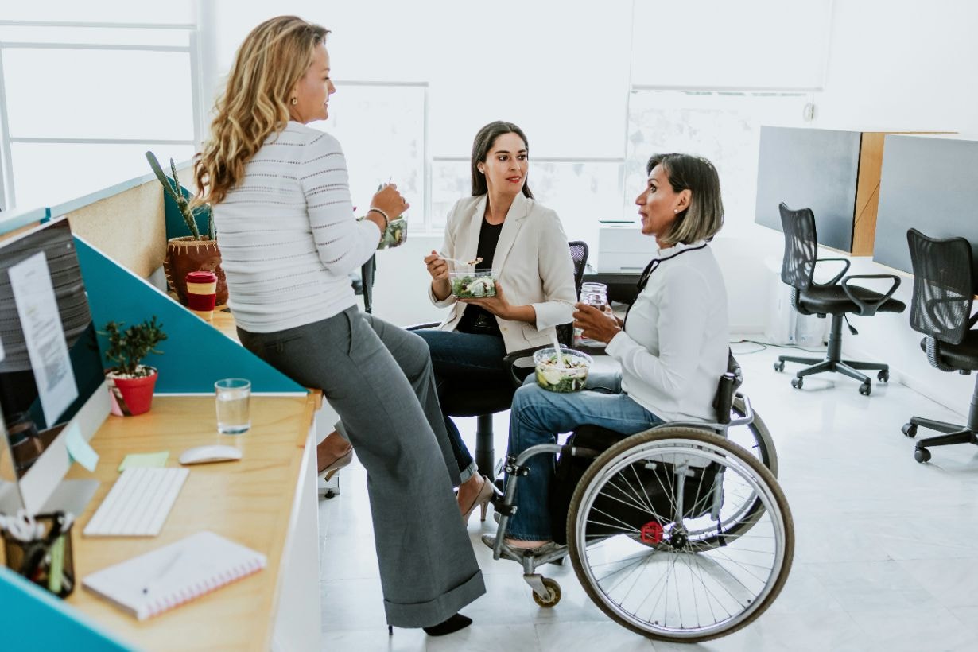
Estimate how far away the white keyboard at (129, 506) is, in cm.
148.4
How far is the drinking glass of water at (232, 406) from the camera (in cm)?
182.5
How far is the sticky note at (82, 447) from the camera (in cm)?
162.8
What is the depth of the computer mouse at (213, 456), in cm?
169.3
